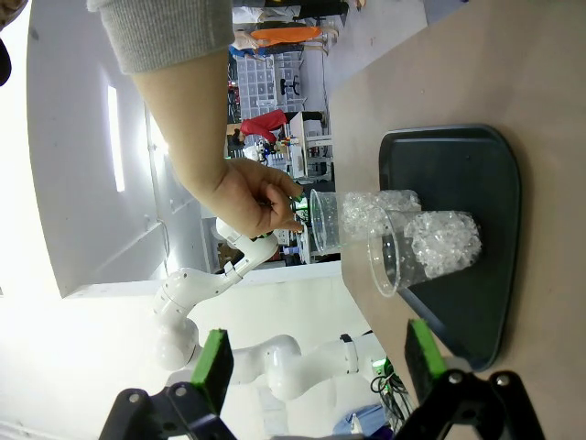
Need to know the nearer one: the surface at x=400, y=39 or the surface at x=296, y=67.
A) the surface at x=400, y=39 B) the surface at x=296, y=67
A
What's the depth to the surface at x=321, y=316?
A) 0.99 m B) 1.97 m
B
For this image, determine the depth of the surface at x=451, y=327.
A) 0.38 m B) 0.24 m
A
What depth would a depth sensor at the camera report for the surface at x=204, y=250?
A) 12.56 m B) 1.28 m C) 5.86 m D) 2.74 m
C
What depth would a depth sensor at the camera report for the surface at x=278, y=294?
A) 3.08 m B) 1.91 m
B
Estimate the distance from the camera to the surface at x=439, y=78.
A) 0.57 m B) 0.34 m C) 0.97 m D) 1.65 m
B
